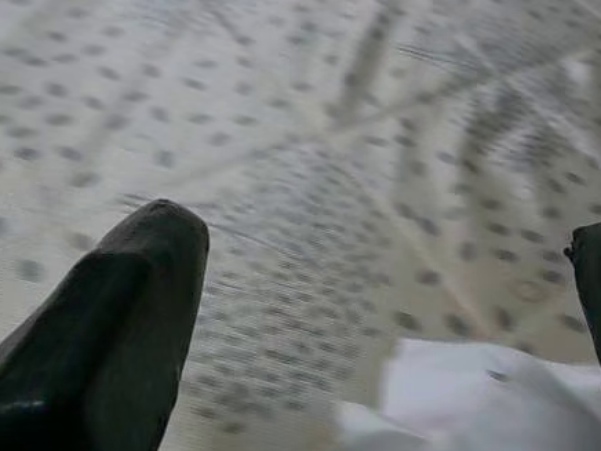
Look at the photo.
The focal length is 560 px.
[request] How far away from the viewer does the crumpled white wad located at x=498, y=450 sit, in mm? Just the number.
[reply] 132
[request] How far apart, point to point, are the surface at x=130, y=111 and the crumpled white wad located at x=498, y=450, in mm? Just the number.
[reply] 173
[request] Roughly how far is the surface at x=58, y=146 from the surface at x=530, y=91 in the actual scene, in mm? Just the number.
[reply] 203
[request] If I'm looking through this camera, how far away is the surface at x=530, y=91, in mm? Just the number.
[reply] 254
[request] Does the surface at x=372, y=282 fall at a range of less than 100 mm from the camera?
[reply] nope
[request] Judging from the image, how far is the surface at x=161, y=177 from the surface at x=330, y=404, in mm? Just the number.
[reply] 98
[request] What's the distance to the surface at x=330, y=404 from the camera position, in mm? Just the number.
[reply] 160
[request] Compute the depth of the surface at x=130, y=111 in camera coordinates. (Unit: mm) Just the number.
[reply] 219
